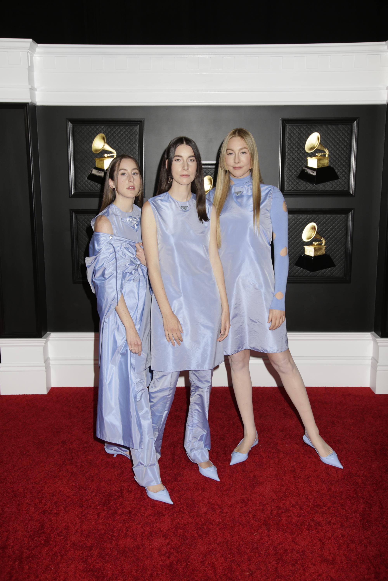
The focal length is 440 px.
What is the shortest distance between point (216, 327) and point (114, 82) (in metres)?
1.89

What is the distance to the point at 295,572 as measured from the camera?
1.57 m

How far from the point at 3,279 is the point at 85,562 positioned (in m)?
2.01

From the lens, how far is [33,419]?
108 inches

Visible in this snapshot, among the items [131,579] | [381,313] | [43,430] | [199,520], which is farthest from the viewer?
[381,313]

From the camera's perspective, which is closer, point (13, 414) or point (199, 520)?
point (199, 520)

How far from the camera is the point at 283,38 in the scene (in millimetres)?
3590

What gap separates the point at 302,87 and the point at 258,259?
59.4 inches

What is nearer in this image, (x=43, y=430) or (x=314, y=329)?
(x=43, y=430)

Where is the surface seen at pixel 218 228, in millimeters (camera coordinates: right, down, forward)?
(116, -295, 2094)

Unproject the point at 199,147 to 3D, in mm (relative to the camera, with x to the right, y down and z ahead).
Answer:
(36, -972, 2992)

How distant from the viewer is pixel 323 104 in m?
2.94

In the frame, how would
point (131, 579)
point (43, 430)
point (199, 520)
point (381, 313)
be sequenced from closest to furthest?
point (131, 579) < point (199, 520) < point (43, 430) < point (381, 313)

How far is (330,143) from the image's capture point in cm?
298

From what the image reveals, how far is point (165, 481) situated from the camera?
211cm

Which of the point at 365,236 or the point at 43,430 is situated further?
the point at 365,236

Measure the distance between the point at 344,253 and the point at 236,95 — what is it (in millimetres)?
1306

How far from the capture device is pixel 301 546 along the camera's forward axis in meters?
1.68

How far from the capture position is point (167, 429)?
2.63m

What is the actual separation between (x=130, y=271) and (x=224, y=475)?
1092mm

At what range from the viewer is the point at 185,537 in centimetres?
174

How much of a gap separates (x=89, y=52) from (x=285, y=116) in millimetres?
1348

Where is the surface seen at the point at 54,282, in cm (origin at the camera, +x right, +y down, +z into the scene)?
(-100, -6, 317)
